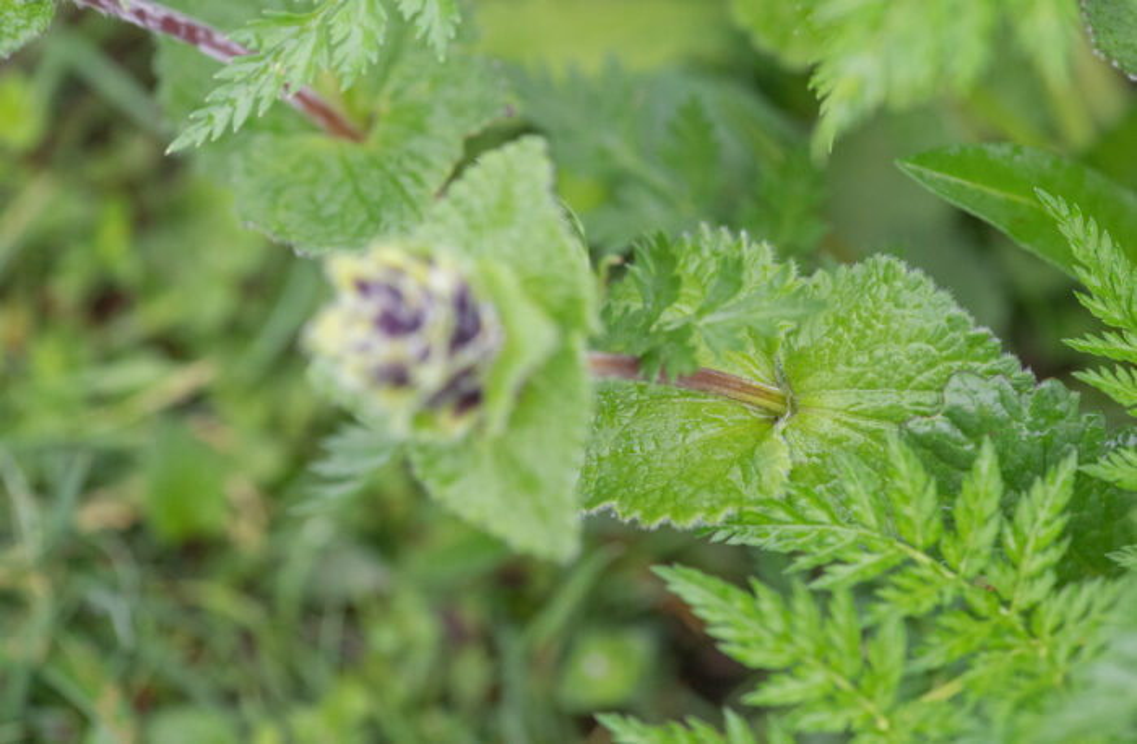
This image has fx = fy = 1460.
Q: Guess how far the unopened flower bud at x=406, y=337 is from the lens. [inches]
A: Its depth is about 7 inches.
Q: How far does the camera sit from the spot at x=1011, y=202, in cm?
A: Depth: 24 centimetres.
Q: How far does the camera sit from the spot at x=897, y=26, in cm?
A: Around 19 centimetres.
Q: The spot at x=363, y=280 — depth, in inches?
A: Roughly 7 inches.
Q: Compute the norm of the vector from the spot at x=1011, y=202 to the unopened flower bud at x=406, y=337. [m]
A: It comes to 0.11 metres.
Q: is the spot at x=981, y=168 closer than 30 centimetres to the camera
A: Yes
